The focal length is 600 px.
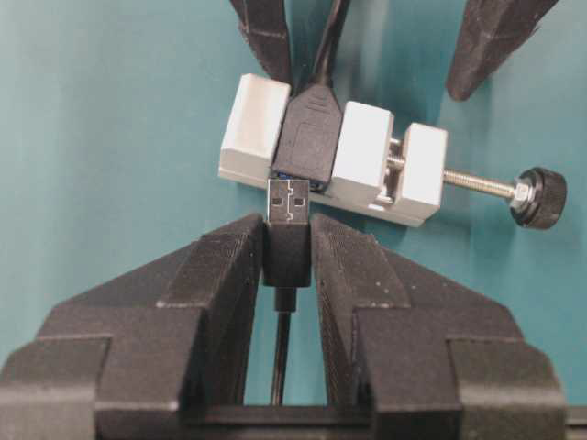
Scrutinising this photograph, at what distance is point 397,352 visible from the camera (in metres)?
0.073

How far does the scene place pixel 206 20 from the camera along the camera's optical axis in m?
0.190

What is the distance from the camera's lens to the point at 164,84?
7.38 inches

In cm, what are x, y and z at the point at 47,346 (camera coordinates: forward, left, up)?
(7.3, 3.0, -1.4)

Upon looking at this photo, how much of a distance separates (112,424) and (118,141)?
0.133 metres

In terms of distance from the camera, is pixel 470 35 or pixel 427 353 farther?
pixel 470 35

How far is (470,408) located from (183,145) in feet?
0.460

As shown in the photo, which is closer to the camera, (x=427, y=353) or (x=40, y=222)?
(x=427, y=353)

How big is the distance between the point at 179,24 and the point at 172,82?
1.9cm

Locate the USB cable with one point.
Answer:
[289,252]

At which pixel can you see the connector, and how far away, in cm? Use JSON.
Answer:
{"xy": [307, 137], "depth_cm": 16.4}

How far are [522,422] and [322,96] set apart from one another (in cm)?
12.0

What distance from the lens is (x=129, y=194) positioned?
0.603ft

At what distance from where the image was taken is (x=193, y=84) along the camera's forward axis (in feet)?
0.618

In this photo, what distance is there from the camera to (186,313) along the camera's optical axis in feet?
0.265

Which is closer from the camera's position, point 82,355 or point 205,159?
point 82,355

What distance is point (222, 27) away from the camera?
19.1 cm

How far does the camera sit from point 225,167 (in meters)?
0.171

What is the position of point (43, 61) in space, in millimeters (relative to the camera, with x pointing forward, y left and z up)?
(184, 76, 51)
